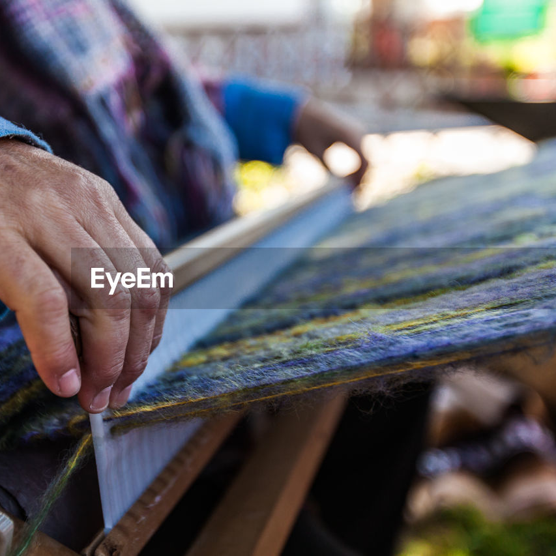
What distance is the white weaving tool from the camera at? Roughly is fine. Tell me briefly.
Relative to the camera, the white weaving tool sits at a depth of 558 mm.
